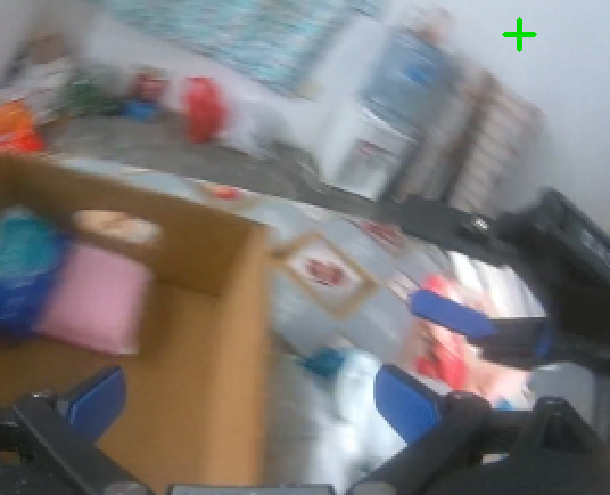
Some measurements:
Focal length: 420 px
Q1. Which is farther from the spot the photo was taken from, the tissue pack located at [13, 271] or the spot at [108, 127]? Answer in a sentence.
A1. Of the tissue pack located at [13, 271] and the spot at [108, 127], the one sitting further away is the spot at [108, 127].

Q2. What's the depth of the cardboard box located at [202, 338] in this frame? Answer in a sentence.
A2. From where the picture was taken, the cardboard box located at [202, 338] is about 41.6 centimeters away.

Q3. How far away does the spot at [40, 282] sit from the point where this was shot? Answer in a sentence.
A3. Along the camera's viewing axis, the spot at [40, 282] is 32.9 centimeters out.

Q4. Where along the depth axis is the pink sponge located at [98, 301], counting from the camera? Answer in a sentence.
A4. Measured from the camera, the pink sponge located at [98, 301] is 36.0 centimeters away.

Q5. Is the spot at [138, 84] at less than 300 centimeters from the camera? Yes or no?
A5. Yes.

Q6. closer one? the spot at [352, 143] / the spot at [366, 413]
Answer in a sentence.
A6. Comparing how far the spot at [352, 143] and the spot at [366, 413] are from the camera, the nearer is the spot at [366, 413].

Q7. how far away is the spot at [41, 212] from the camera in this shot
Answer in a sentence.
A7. The estimated depth of the spot at [41, 212] from the camera is 37.1 centimeters.

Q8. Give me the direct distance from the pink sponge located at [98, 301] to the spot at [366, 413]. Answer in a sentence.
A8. A string stretched from the pink sponge located at [98, 301] to the spot at [366, 413] would measure 25.9 centimeters.

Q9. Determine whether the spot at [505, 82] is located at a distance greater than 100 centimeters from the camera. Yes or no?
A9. Yes.

